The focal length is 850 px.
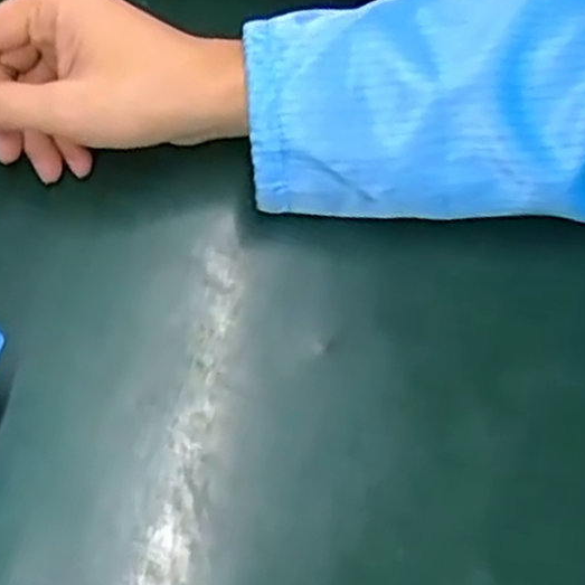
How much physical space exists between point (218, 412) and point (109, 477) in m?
0.053

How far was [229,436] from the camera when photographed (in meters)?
0.367

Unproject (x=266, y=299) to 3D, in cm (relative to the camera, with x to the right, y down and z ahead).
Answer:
(-1.2, 0.3, 39.3)

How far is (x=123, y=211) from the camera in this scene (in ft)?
1.337

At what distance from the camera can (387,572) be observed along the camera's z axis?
35.4 cm

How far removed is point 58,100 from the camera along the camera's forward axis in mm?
358

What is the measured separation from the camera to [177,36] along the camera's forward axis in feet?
1.259

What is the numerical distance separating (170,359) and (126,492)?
0.196ft

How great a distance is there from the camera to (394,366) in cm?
38.6

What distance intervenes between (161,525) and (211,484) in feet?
0.085

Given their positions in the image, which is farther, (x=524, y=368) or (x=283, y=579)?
(x=524, y=368)

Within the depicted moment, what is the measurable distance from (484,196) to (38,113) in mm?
201

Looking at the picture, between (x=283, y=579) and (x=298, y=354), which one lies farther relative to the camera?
(x=298, y=354)

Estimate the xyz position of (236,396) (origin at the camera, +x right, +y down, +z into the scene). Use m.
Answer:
(-0.025, 0.044, 0.373)

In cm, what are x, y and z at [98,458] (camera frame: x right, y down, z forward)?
(-8.2, 6.9, 35.8)

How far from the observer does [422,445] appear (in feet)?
1.226

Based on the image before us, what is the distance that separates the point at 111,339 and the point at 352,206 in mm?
126

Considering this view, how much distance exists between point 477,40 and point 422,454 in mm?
179

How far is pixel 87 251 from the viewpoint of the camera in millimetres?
397

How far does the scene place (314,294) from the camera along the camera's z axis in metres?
0.398

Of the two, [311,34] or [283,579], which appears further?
[311,34]
